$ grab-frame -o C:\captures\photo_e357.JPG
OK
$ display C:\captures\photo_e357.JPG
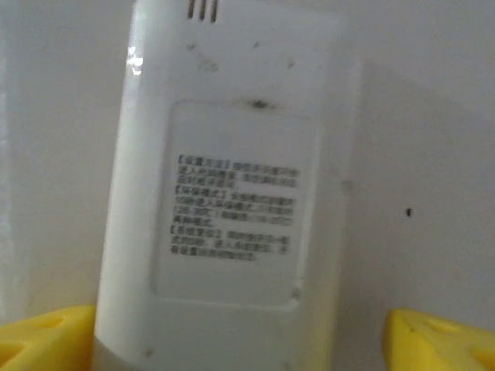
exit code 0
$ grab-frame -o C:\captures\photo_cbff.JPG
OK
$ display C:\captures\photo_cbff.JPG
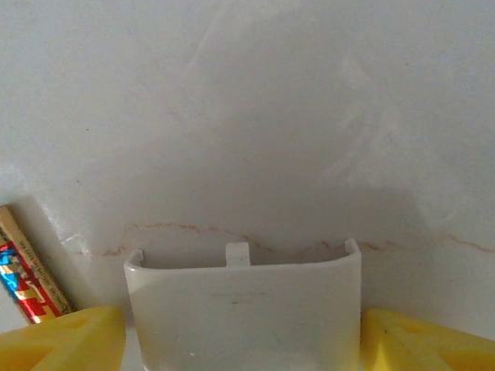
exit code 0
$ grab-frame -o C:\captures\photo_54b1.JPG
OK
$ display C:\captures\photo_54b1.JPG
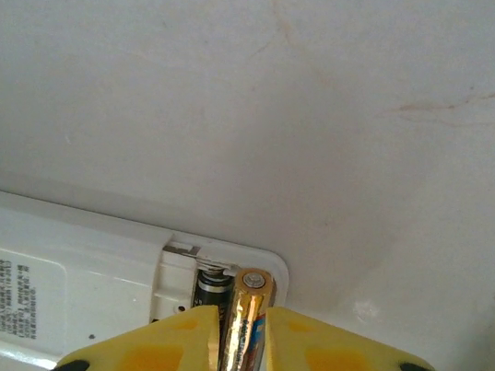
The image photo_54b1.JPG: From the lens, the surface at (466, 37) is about 9.0 cm away.
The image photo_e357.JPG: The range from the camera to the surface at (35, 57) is 8.5 cm.
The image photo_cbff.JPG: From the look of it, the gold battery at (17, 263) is 8.5 cm from the camera.
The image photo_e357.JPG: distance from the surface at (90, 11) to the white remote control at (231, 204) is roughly 5.8 cm
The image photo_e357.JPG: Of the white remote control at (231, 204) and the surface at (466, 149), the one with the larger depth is the surface at (466, 149).
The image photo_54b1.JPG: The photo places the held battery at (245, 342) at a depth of 10.1 cm.
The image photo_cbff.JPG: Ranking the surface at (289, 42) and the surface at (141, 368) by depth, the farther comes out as the surface at (141, 368).
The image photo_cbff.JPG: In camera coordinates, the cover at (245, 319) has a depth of 7.6 cm.
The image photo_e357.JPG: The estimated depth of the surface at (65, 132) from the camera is 8.7 cm.
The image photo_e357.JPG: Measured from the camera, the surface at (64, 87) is 8.7 cm away.
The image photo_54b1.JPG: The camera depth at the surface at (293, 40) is 9.6 cm.
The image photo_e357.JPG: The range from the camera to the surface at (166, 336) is 7.5 cm.
